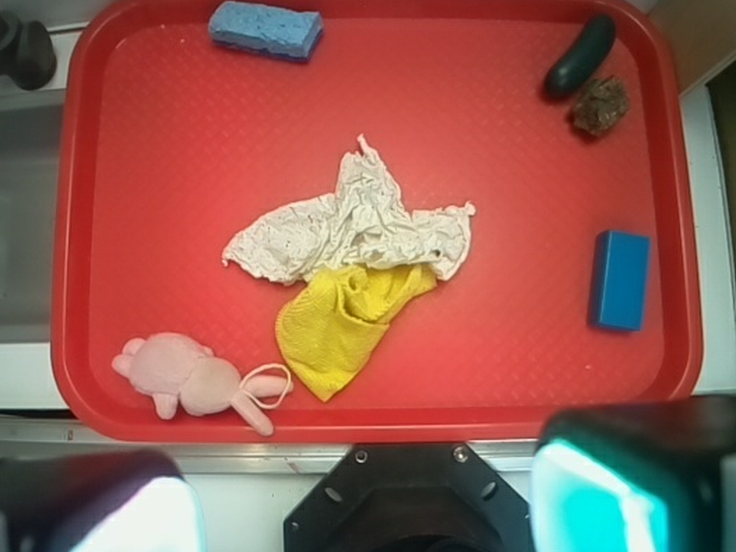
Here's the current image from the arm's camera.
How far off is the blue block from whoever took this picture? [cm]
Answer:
30.3
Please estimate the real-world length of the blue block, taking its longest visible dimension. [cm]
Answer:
6.8
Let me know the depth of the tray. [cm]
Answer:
31.9
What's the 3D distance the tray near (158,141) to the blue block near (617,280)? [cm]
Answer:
33.1
